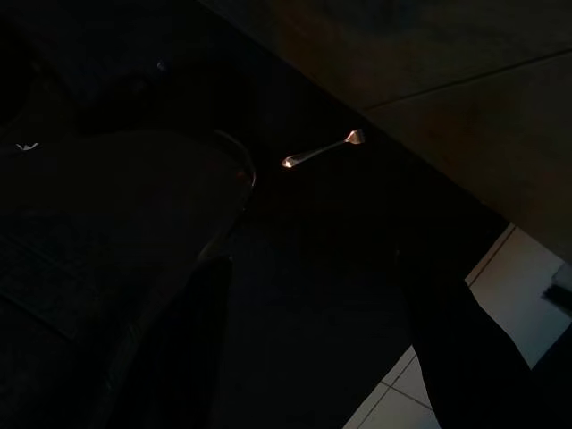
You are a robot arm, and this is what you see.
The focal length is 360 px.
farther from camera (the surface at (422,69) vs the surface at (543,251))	the surface at (543,251)
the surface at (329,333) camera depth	65 centimetres
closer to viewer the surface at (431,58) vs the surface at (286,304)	the surface at (431,58)
